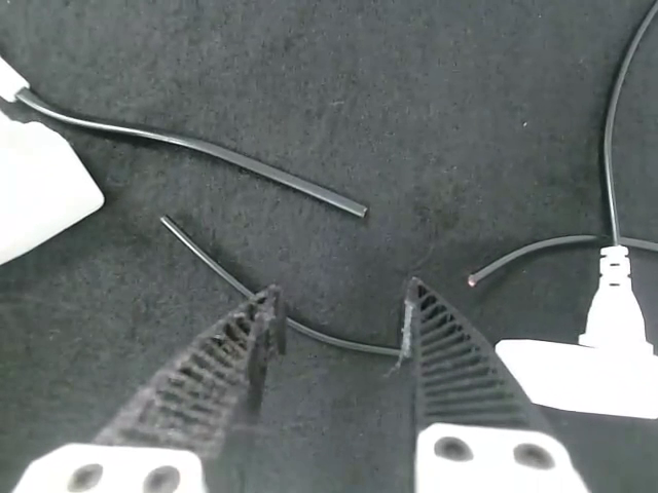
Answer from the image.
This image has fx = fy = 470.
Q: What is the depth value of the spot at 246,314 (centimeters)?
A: 11.6 cm
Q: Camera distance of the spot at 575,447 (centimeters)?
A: 17.4 cm
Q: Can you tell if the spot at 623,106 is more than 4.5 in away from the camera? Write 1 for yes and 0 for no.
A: 1
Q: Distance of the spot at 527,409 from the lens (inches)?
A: 3.4 in
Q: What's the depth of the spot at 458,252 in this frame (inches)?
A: 6.8 in
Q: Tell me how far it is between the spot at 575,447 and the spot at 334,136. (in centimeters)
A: 14.6 cm
